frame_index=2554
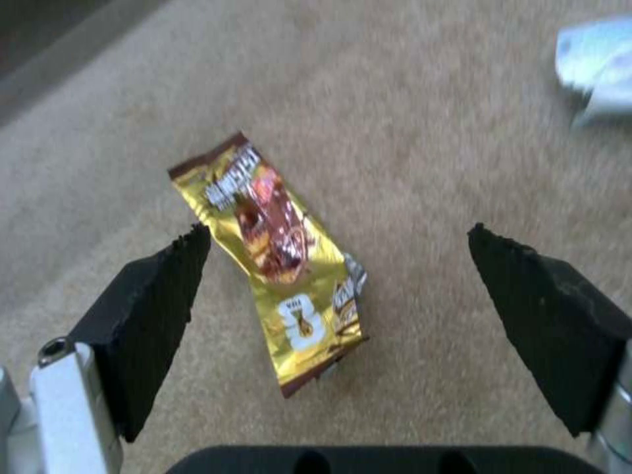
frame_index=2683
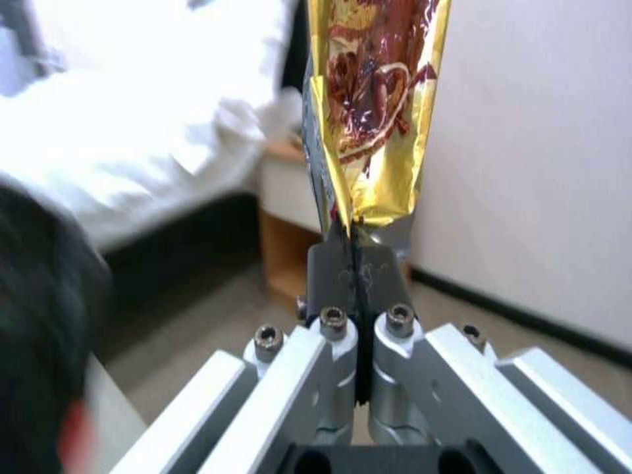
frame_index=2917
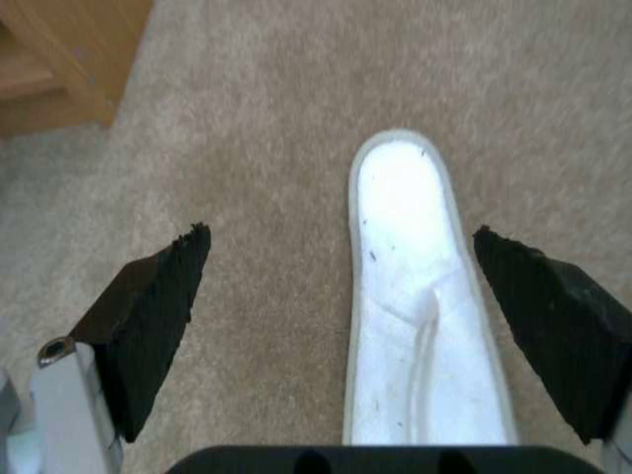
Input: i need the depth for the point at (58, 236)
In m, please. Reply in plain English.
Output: Its depth is about 0.384 metres.
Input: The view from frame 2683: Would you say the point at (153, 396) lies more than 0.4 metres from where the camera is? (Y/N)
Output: Y
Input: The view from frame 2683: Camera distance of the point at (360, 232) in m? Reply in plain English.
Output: That's 0.136 metres.
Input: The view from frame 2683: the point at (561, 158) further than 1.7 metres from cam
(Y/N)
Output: N
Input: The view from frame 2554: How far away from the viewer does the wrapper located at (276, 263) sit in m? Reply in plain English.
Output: 0.210 metres, roughly.
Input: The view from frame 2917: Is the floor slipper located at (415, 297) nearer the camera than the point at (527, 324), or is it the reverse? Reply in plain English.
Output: The point at (527, 324), I think.
